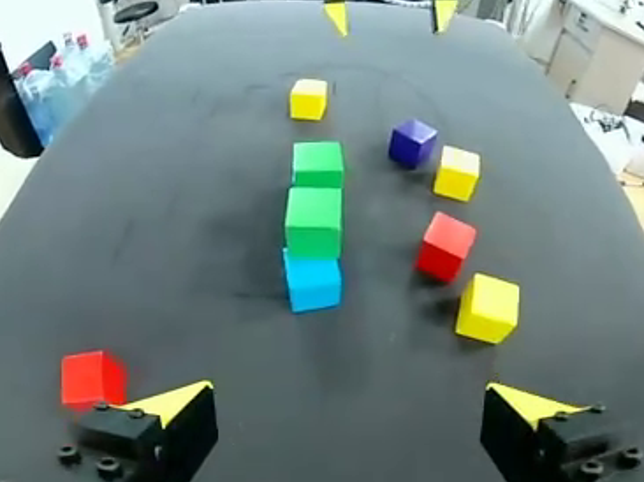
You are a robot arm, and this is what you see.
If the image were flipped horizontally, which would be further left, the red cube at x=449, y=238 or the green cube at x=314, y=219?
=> the red cube
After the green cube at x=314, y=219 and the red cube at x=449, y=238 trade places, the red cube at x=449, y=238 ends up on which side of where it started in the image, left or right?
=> left
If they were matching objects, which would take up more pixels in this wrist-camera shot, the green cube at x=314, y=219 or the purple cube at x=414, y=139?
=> the green cube
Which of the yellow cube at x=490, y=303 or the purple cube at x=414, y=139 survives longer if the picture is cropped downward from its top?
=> the yellow cube
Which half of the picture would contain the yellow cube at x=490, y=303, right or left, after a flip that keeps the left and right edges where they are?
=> right
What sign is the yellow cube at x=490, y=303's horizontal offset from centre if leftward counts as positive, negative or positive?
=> negative
